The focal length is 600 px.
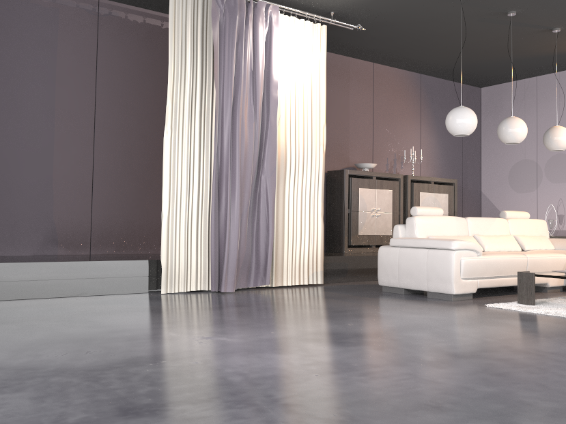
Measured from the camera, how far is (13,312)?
13.8 ft

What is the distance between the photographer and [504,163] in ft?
31.8

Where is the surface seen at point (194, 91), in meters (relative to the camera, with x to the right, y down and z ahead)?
(-0.83, -1.14, 5.65)

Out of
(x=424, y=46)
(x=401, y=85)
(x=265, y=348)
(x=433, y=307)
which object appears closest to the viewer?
(x=265, y=348)

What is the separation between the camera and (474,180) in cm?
995

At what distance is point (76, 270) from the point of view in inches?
203

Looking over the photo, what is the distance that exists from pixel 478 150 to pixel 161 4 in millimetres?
5927

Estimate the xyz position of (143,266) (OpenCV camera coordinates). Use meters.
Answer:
(-1.27, 0.49, 5.51)

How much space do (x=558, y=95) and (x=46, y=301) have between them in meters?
7.69

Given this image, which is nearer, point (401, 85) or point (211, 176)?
point (211, 176)

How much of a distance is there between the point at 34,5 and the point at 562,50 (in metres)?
6.43

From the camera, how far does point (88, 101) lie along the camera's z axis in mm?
6226

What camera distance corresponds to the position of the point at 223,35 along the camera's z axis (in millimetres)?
5704

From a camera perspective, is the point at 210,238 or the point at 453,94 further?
the point at 453,94

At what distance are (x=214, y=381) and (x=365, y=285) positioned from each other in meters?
4.35

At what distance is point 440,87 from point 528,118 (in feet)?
4.68

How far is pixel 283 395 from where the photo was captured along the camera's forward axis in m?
2.27

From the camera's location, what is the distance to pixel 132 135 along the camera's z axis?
650 cm

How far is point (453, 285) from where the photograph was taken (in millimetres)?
5288

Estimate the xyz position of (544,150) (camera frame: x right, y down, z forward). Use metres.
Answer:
(3.95, -0.94, 9.15)

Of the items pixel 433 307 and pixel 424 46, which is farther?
pixel 424 46

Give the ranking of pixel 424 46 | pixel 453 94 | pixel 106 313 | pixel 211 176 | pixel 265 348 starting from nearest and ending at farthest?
pixel 265 348
pixel 106 313
pixel 211 176
pixel 424 46
pixel 453 94

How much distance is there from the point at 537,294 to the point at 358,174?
2776 mm
